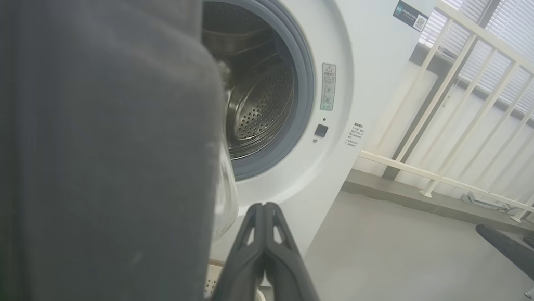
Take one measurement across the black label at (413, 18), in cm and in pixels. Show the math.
True size ≈ 5.1 cm
Endpoints: (395, 8), (424, 25)
Size in the image = √((424 − 395)² + (25 − 8)²) = 34 px
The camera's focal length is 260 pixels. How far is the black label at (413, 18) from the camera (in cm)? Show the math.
Distance = focal length × true size ÷ size in the image = 260 × 5.1 ÷ 34 = 39.0 cm
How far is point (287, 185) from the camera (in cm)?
53.4
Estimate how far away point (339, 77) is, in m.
0.426
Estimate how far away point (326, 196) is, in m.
0.535
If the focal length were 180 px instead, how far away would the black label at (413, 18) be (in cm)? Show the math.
Distance = focal length × true size ÷ size in the image = 180 × 5.1 ÷ 34 = 27.0 cm
